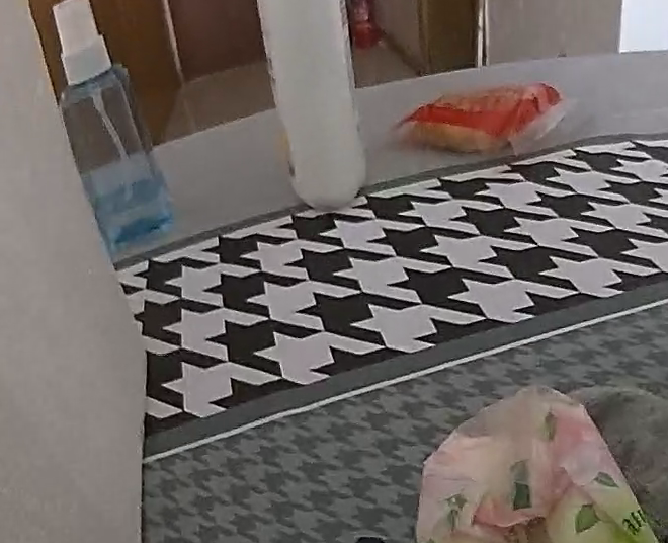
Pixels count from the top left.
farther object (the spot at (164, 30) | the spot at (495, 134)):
the spot at (164, 30)
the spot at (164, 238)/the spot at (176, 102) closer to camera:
the spot at (164, 238)
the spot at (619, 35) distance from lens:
119.3 cm
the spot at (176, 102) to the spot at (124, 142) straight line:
318.9 cm
